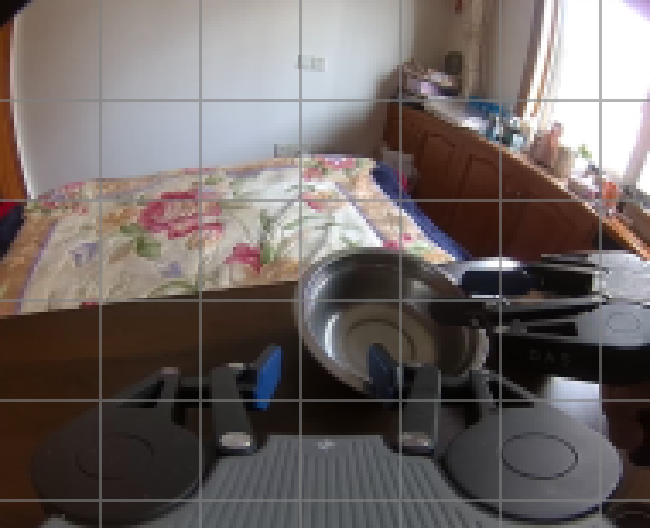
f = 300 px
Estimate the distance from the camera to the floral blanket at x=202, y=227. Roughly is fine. The photo places the floral blanket at x=202, y=227 at a depth of 29 inches.
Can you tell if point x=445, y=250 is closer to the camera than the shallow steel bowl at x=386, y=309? no
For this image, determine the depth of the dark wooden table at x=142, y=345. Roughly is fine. The depth at the dark wooden table at x=142, y=345 is 7 inches.
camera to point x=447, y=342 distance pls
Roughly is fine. Point x=447, y=342 is at a depth of 7 inches.
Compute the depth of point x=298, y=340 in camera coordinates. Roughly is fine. The z-distance from the camera to point x=298, y=340 is 8 inches.
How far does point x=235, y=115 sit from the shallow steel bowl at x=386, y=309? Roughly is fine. The direct distance between the shallow steel bowl at x=386, y=309 and point x=235, y=115 works out to 68 inches.
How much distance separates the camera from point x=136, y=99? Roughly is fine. The z-distance from the camera to point x=136, y=99 is 47 inches.
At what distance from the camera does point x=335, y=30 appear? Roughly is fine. From the lens, point x=335, y=30 is about 52 inches away.
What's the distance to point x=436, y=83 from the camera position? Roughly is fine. Looking through the camera, point x=436, y=83 is about 57 inches away.
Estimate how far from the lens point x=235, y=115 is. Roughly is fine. The photo places point x=235, y=115 at a depth of 59 inches.
